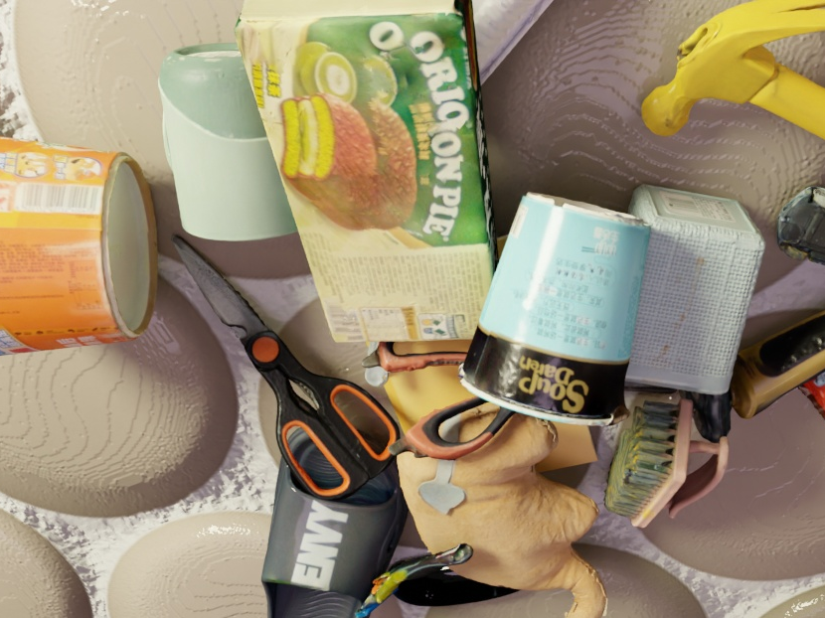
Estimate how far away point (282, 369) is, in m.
0.663
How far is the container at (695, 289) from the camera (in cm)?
61.3
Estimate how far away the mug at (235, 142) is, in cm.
57.2
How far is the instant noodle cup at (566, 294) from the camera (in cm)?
55.0
